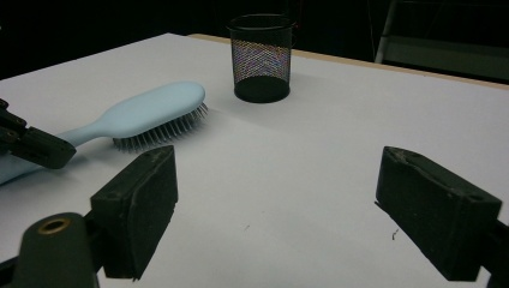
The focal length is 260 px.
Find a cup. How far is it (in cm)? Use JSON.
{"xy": [261, 31], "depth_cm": 30.0}
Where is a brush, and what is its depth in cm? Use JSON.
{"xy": [160, 114], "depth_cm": 27.1}
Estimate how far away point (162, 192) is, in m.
0.082
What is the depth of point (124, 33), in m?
1.271
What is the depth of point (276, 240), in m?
0.191
